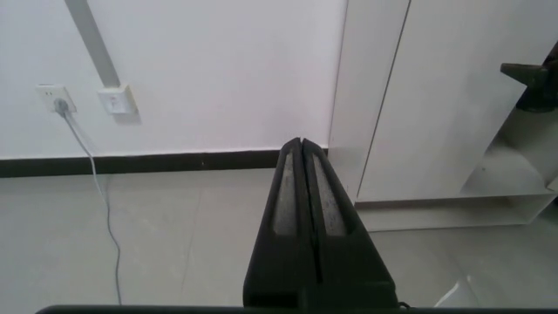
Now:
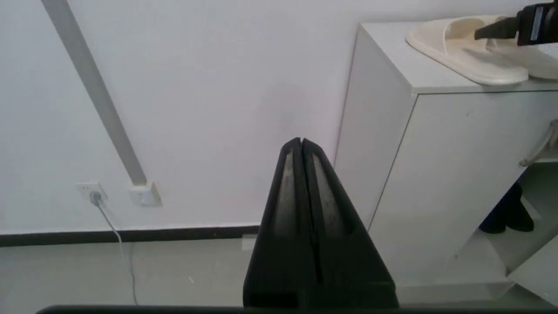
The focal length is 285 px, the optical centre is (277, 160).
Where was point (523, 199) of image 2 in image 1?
out of view
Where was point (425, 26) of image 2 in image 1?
out of view
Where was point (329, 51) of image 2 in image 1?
out of view
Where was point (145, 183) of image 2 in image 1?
[118, 85]
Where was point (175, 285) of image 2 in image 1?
[156, 216]
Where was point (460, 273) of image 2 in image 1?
[490, 187]
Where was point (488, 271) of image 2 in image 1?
[524, 184]
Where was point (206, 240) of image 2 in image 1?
[193, 172]
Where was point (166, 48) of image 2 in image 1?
out of view
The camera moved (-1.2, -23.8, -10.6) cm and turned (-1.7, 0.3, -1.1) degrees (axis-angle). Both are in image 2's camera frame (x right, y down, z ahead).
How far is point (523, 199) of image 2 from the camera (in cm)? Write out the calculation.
Match in image 1: out of view, so can't triangulate
Depth by eye ≈ 63.1 cm
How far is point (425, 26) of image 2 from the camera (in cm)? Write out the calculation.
Match in image 1: out of view, so can't triangulate
Depth by eye ≈ 38.5 cm
